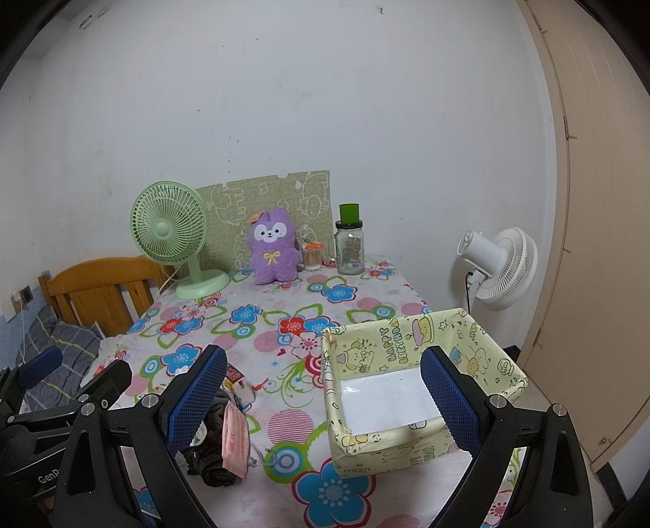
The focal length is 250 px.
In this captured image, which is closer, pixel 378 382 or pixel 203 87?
pixel 378 382

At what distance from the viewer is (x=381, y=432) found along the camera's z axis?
15.8 cm

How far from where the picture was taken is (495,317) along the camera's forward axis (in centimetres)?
98.8

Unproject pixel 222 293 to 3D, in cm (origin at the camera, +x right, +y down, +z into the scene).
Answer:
(-26.9, 3.9, 63.6)

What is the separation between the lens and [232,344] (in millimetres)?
430

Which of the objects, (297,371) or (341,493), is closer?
(341,493)

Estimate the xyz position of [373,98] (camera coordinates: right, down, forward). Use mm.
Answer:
(155, -550, 607)

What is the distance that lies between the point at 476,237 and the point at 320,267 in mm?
488

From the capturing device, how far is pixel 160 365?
0.37 metres

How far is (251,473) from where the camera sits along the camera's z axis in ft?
0.68

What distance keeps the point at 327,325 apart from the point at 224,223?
48.6 centimetres

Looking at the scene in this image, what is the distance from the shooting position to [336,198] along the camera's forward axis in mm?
731

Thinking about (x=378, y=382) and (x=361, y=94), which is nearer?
(x=378, y=382)

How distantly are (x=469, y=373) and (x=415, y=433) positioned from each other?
0.516 feet

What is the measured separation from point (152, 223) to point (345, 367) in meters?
0.52

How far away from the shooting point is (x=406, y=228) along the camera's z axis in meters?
0.78

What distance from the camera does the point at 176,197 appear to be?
1.583ft
